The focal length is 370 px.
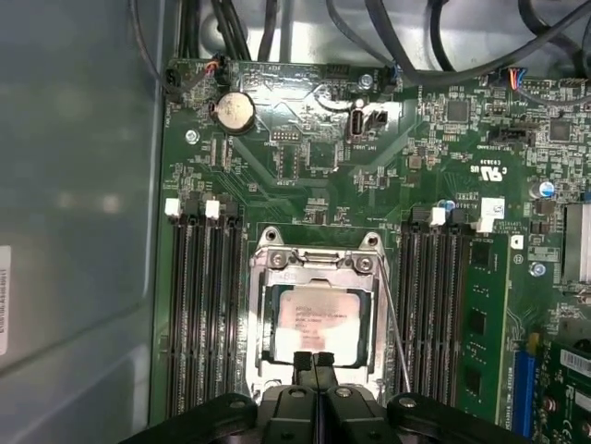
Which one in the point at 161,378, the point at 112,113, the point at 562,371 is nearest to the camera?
the point at 112,113

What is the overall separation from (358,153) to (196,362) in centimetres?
14.5

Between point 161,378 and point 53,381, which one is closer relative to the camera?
point 53,381

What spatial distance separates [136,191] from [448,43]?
0.194 m

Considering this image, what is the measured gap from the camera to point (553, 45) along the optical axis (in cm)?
21.0

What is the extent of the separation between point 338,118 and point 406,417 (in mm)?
151

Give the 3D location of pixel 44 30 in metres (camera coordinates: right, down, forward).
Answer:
(-0.071, -0.056, 0.103)

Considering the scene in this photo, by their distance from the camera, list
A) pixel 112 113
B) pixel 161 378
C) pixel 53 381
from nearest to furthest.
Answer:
pixel 53 381 < pixel 112 113 < pixel 161 378

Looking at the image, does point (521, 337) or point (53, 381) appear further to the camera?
point (521, 337)

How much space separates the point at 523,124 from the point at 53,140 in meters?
0.221

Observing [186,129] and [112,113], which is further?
[186,129]

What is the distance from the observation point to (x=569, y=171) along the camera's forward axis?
20.2 centimetres

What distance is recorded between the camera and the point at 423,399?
10.7cm

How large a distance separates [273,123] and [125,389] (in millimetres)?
158

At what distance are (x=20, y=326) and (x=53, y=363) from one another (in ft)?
0.076

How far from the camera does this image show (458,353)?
0.196 metres

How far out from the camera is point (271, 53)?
8.56 inches

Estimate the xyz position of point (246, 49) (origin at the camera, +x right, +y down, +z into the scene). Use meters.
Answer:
(-0.028, -0.103, 0.213)

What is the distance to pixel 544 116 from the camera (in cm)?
20.2

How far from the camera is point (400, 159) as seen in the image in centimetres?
20.2

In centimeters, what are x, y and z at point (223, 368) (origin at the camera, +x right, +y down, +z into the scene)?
(-3.8, 7.8, 20.0)

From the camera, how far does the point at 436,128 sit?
0.202 m

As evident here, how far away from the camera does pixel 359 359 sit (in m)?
0.196
